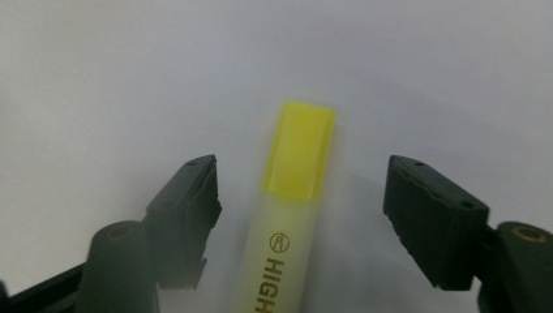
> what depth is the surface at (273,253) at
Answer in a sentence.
From the lens, the surface at (273,253) is about 10.5 cm away.
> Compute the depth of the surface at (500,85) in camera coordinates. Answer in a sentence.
The surface at (500,85) lies at roughly 13.0 cm from the camera.
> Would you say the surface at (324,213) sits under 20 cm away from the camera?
yes
